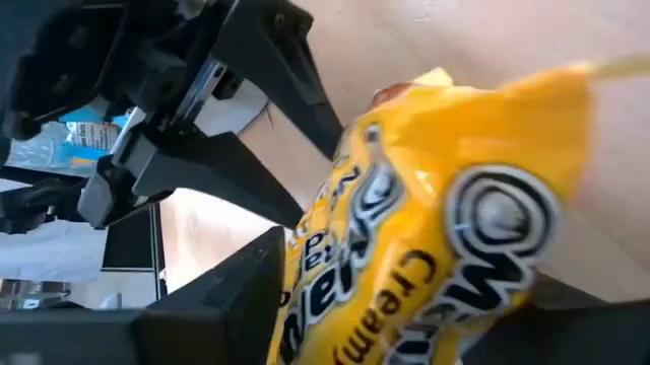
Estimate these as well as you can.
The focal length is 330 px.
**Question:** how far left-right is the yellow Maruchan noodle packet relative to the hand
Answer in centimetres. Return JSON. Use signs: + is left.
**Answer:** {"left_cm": -0.7}

